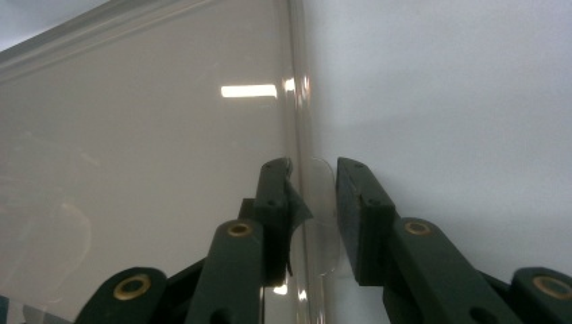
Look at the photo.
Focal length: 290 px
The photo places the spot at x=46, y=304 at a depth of 214 millimeters.
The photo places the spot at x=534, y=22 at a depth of 97 millimeters.
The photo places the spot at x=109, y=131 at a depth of 193 millimeters.
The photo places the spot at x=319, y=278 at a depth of 117 millimeters.
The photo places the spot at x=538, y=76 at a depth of 96 millimeters.
